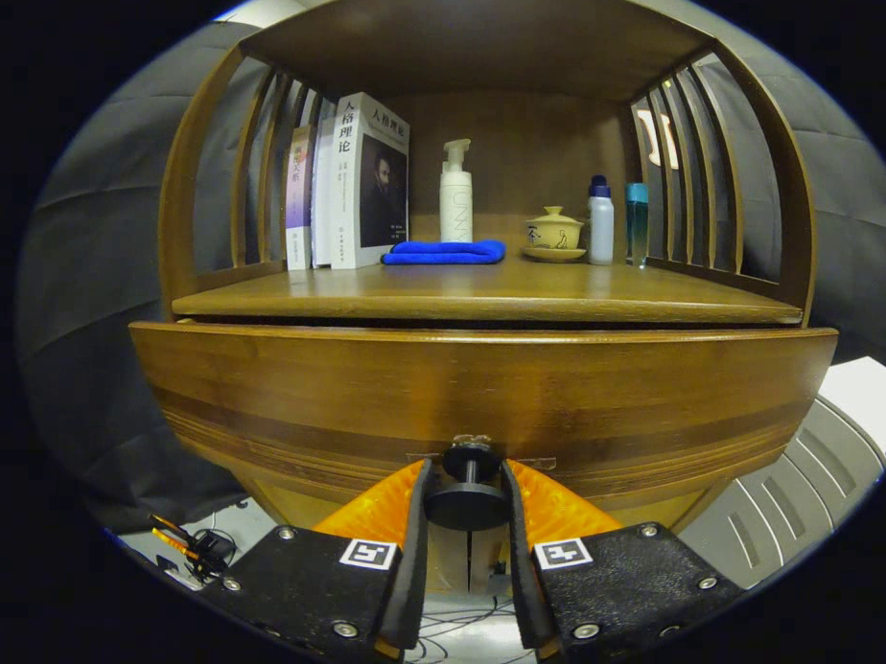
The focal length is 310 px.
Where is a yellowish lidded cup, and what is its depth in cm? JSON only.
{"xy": [554, 233], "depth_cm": 36.2}
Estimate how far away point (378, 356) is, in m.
0.147
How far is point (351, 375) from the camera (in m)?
0.151
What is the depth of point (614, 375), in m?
0.141
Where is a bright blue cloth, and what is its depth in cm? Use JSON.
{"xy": [445, 252], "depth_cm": 35.4}
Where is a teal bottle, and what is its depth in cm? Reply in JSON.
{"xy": [637, 221], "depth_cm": 37.7}
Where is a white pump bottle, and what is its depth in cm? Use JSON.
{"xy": [455, 196], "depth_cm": 36.8}
